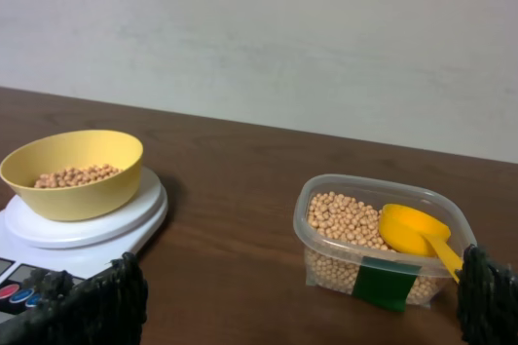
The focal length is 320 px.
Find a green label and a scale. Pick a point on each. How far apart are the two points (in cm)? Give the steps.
Green label: at (382, 287), depth ≈ 27.2 cm
Scale: at (33, 243), depth ≈ 28.3 cm
Difference across the image ≈ 31.3 cm
Depth difference = 28.3 − 27.2 = 1.1 cm
Distance = √(difference across the image² + depth difference²) = √(31.3² + 1.1²) = 31.3 cm
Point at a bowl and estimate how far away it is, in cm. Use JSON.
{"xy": [81, 149], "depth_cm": 34.5}
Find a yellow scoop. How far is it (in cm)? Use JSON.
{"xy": [414, 233], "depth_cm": 27.0}
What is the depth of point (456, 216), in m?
0.305
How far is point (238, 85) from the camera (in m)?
0.597
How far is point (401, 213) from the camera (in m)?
0.309
